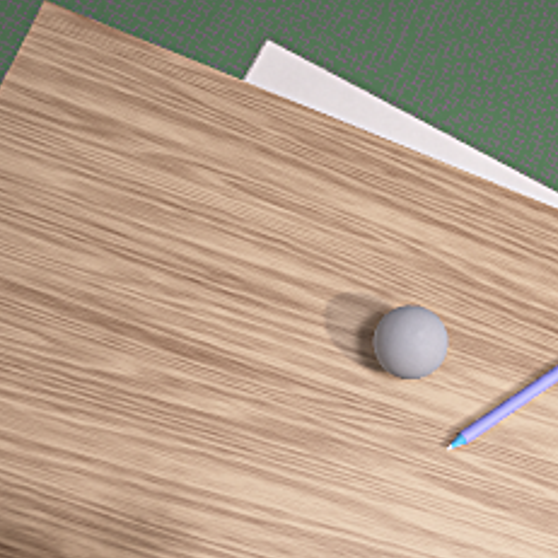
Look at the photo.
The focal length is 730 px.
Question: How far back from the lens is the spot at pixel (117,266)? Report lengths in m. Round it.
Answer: 0.44

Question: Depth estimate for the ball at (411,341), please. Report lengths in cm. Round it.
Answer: 39

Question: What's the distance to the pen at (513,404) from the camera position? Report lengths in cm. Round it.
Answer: 42

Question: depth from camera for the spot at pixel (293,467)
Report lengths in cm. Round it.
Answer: 40

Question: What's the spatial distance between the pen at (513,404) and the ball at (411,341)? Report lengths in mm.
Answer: 82

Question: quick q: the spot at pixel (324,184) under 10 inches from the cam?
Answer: No.

